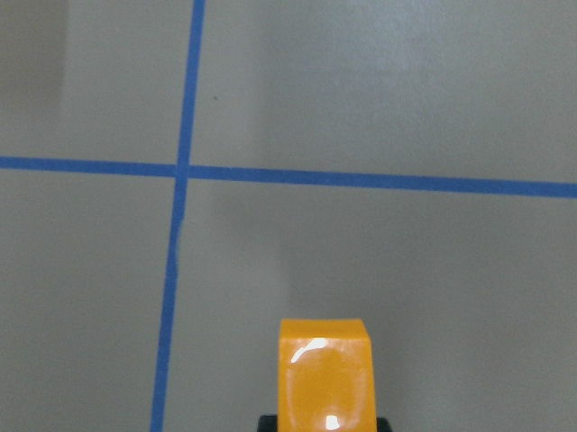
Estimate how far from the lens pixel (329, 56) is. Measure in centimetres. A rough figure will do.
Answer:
around 31 cm
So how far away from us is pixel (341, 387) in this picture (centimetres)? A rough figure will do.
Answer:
around 14 cm
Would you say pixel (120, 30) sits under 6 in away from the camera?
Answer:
no
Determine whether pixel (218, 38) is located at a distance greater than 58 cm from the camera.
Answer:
no
